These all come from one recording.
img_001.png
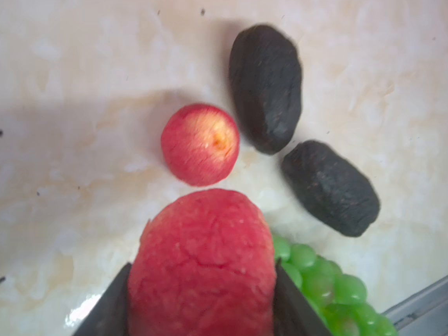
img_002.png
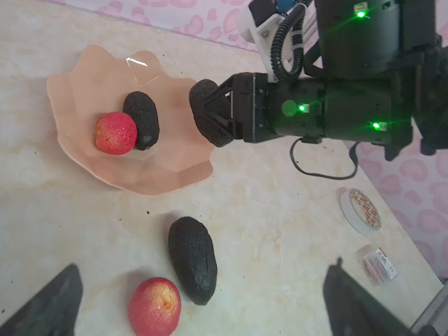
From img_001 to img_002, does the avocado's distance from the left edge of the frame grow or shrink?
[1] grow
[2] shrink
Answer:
2
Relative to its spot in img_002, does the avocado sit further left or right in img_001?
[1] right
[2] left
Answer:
1
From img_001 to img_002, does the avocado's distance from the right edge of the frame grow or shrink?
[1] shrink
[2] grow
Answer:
2
